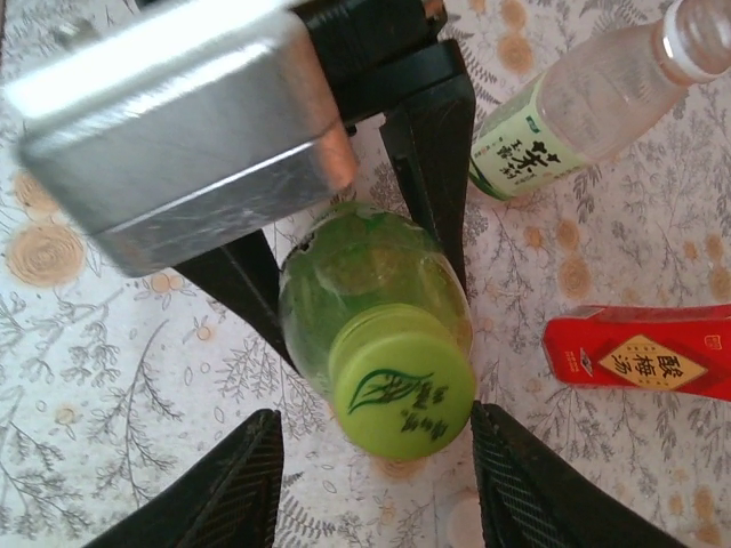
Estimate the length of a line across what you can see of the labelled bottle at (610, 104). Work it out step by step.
Physical size ≈ 6.2 cm
Opposite edges: (570, 50), (636, 139)
Apparent size = sqrt((636 - 570)^2 + (139 - 50)^2) = 111 px
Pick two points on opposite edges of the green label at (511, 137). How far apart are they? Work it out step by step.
Physical size ≈ 6.0 cm
Opposite edges: (497, 108), (537, 187)
Apparent size = sqrt((537 - 497)^2 + (187 - 108)^2) = 89 px
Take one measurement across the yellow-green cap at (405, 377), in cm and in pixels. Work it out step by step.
Physical size ≈ 2.8 cm
Opposite edges: (339, 422), (456, 344)
Apparent size = sqrt((456 - 339)^2 + (422 - 344)^2) = 141 px
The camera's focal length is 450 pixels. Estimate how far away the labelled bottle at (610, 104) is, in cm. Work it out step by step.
Distance from the camera = focal length * physical size / apparent size = 450 * 6.2 / 111 = 25.1 cm
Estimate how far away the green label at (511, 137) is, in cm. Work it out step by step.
Distance from the camera = focal length * physical size / apparent size = 450 * 6.0 / 89 = 30.3 cm
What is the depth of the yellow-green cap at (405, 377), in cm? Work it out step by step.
Distance from the camera = focal length * physical size / apparent size = 450 * 2.8 / 141 = 8.9 cm
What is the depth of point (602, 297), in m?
0.412
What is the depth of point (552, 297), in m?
0.391
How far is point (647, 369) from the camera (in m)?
0.292
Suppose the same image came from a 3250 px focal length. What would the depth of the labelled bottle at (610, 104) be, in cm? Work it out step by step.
Distance from the camera = focal length * physical size / apparent size = 3250 * 6.2 / 111 = 181.5 cm
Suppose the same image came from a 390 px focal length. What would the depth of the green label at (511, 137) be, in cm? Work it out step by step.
Distance from the camera = focal length * physical size / apparent size = 390 * 6.0 / 89 = 26.3 cm
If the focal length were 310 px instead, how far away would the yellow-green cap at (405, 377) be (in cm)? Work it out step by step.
Distance from the camera = focal length * physical size / apparent size = 310 * 2.8 / 141 = 6.2 cm
